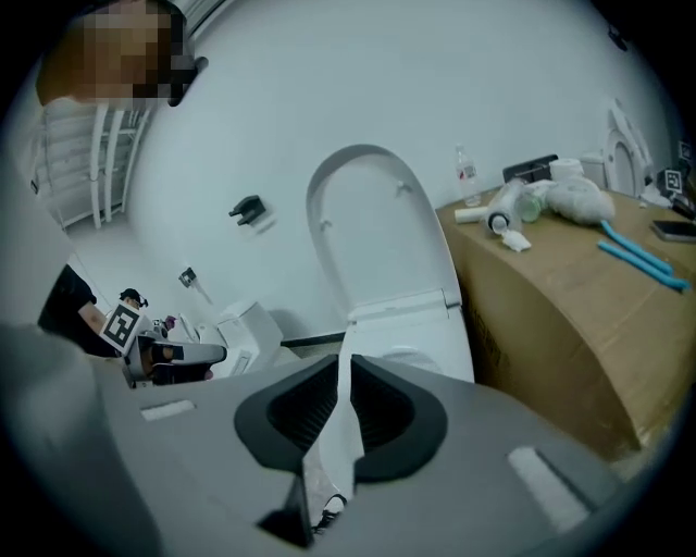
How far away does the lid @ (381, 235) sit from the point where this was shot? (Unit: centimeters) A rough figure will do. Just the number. 47
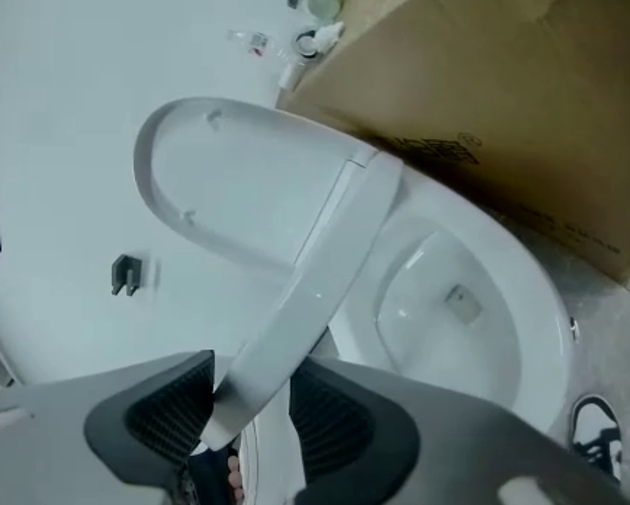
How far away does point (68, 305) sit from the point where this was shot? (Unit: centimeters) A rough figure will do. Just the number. 72
